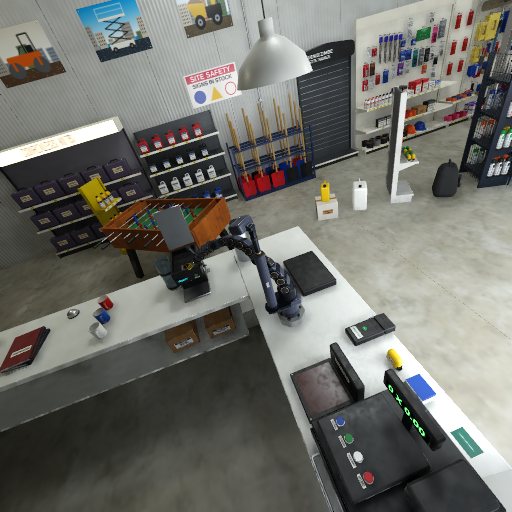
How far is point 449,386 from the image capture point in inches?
75.22

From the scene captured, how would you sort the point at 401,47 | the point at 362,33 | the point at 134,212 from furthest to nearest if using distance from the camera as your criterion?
the point at 401,47
the point at 362,33
the point at 134,212

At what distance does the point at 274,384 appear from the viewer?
2.21 meters

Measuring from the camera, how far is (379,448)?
88.6cm

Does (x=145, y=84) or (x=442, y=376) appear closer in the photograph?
(x=442, y=376)

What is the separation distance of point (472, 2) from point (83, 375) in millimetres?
8314

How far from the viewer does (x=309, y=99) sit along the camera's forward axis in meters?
4.98

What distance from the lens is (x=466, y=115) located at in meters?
5.72

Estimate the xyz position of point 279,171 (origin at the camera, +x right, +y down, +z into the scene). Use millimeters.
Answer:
(456, -1641, 5054)

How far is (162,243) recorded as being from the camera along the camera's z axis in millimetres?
3053

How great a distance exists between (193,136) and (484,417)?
5039 mm

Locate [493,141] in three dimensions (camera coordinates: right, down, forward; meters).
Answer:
(3.038, -1.465, 3.330)

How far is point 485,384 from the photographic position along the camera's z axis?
1.87 meters

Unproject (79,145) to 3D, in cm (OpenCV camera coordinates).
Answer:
(-297.6, -186.3, 439.0)

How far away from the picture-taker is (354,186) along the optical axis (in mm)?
3823

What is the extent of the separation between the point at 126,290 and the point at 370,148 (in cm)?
544.9

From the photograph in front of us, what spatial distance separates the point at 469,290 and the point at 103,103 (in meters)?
5.57

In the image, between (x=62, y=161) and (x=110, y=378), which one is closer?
(x=110, y=378)

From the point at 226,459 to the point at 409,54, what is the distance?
6.92 metres

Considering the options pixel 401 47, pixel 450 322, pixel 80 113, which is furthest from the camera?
pixel 401 47

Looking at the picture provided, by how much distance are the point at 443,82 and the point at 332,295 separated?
624.6cm

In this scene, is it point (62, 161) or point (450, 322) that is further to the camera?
point (62, 161)

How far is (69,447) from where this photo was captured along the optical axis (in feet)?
7.16
